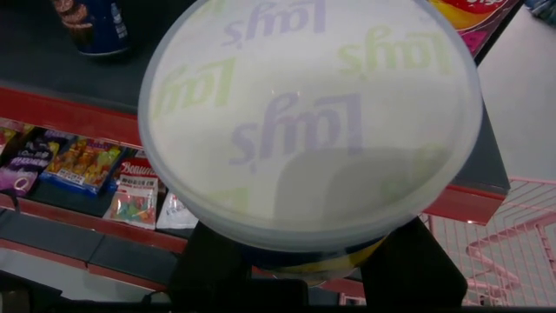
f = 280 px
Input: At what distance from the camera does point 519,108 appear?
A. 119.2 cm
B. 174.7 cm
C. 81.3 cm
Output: B.
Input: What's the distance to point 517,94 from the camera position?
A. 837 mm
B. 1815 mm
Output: B.
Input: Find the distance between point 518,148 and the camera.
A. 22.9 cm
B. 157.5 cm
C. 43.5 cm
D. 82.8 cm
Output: B.
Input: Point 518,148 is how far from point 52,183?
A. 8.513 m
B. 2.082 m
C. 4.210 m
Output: B.
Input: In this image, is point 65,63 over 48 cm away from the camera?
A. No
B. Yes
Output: A.
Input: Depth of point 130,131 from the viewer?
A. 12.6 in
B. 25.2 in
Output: A.
